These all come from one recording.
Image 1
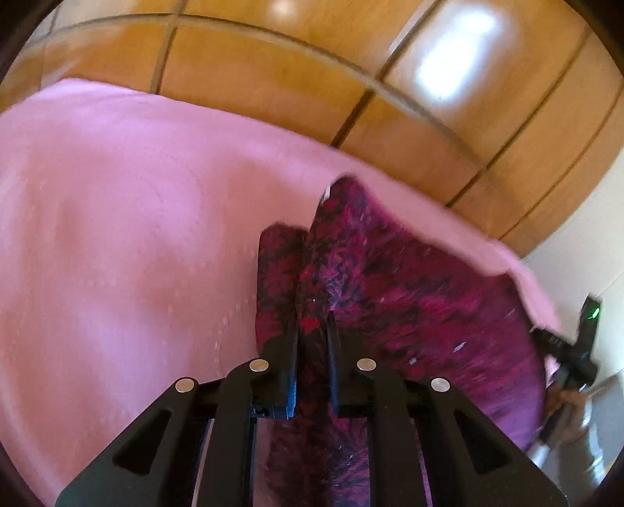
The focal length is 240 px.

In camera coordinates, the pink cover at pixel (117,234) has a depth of 127 millimetres.
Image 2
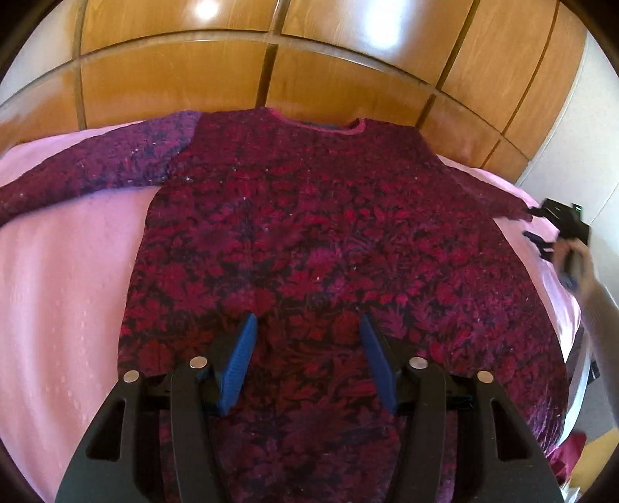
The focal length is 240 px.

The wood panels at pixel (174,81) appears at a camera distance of 282 millimetres.
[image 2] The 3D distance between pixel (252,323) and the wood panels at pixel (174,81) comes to 436 millimetres.
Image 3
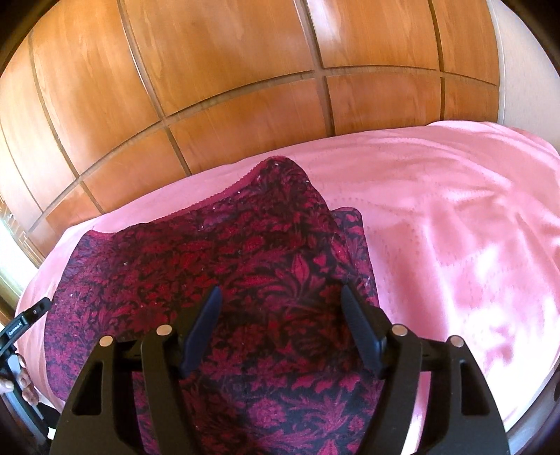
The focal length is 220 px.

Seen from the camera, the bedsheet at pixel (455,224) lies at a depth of 182 millimetres.
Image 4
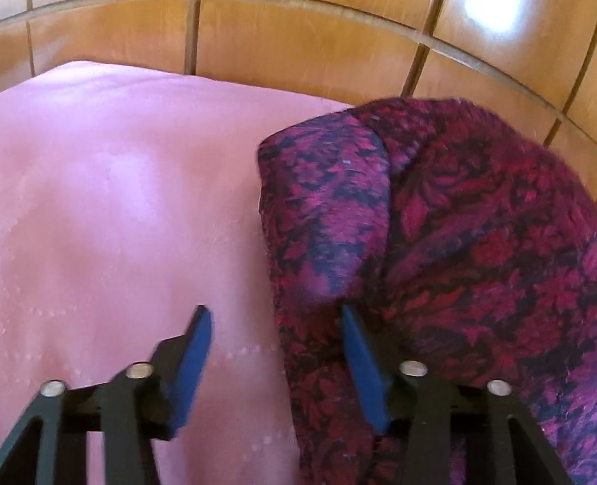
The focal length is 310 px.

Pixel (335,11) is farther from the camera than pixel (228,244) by 168 millimetres.
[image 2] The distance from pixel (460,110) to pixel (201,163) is 637 millimetres.
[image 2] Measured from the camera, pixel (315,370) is 112 millimetres away.
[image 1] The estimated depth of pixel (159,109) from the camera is 261 millimetres.
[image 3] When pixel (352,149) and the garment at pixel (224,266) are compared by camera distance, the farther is pixel (352,149).
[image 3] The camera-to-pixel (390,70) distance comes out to 373 millimetres.
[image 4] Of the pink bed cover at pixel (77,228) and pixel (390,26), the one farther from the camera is pixel (390,26).
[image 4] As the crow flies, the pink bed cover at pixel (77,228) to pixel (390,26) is 532 millimetres.
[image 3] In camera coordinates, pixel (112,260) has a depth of 174 millimetres.
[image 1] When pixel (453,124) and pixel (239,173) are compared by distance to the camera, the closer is pixel (239,173).
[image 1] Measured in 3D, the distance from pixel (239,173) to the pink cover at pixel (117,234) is 144 millimetres.
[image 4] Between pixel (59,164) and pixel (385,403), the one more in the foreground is pixel (385,403).
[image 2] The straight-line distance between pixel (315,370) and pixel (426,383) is 64 millimetres.
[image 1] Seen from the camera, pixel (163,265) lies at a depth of 135 millimetres.
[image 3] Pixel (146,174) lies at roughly 523 millimetres from the camera.
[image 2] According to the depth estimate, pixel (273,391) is 102 millimetres from the camera.
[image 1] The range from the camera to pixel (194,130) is 257 millimetres.
